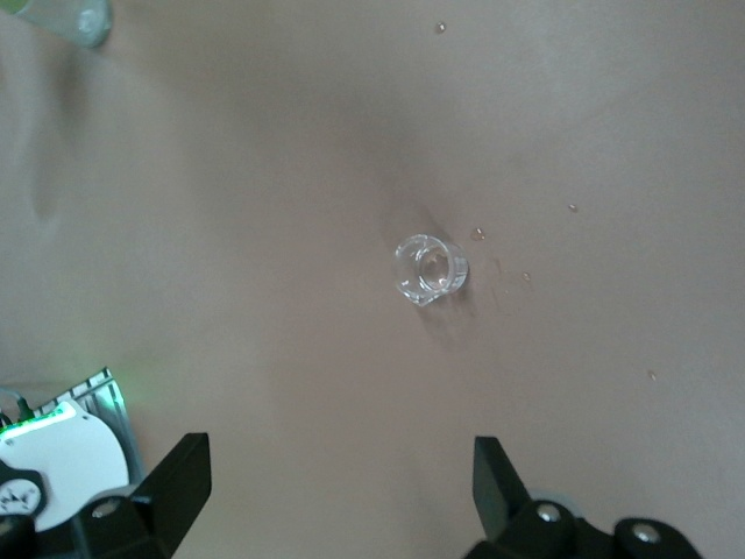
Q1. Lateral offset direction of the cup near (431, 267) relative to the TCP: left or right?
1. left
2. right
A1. 2

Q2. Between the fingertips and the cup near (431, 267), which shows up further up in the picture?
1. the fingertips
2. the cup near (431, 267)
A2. 2

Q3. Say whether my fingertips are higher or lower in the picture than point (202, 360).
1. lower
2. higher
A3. 1

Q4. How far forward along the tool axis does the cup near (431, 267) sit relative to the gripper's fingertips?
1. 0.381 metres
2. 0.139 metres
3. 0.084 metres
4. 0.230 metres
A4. 4

